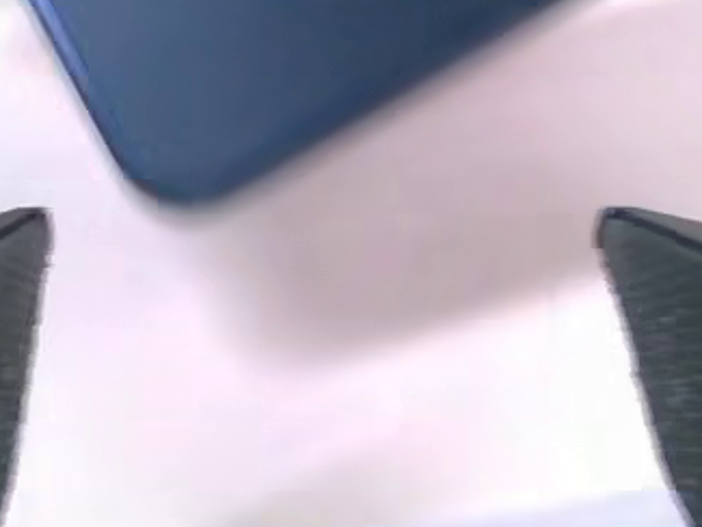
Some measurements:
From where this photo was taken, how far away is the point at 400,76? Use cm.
About 12.2 cm

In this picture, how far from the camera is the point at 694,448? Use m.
About 0.087 m

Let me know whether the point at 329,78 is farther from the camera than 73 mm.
Yes

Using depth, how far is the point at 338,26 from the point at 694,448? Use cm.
About 7.3 cm

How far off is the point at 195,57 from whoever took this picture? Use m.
About 0.125 m

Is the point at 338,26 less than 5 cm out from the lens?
No

